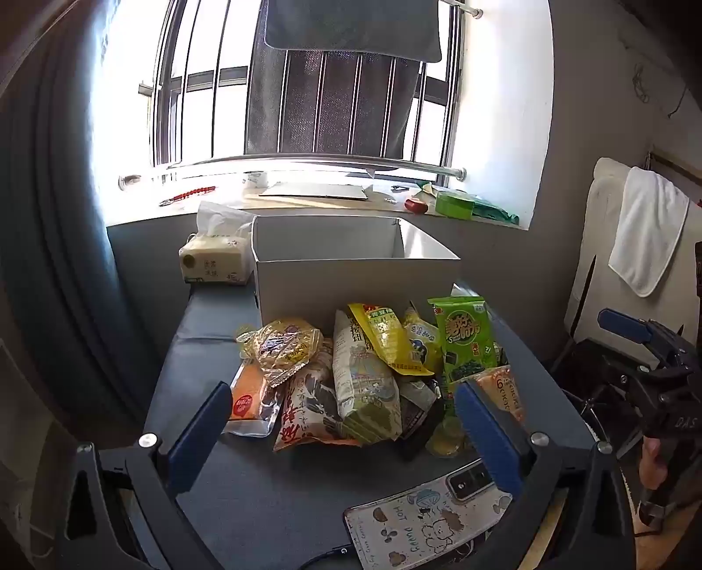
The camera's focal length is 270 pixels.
1. At what distance from the camera does the phone at x=421, y=522 appear? Report lengths in centimetres. Leave out the unit.
16.7
2. how far is it point x=338, y=387 to point x=338, y=372
Report lengths in centimetres. Leave out the unit.
2.1
3. Report the depth value at point x=420, y=174. Report lengths in centimetres. Leave out the unit.
103.9
